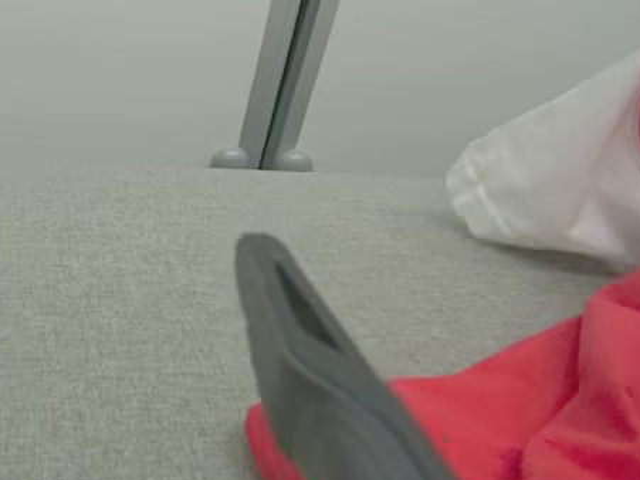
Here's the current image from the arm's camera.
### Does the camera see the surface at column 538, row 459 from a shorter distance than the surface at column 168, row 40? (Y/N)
Y

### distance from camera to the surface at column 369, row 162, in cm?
The z-distance from the camera to the surface at column 369, row 162 is 79.1 centimeters.

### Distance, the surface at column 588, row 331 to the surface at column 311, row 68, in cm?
The vector from the surface at column 588, row 331 to the surface at column 311, row 68 has a length of 50.0 centimeters.

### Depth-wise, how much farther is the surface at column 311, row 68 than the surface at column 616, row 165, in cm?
The depth gap between the surface at column 616, row 165 and the farther surface at column 311, row 68 is 34.8 centimeters.

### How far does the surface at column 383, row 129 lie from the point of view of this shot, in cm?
The distance from the camera to the surface at column 383, row 129 is 77.2 centimeters.

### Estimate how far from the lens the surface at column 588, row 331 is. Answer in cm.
From the lens, the surface at column 588, row 331 is about 25.5 centimeters away.

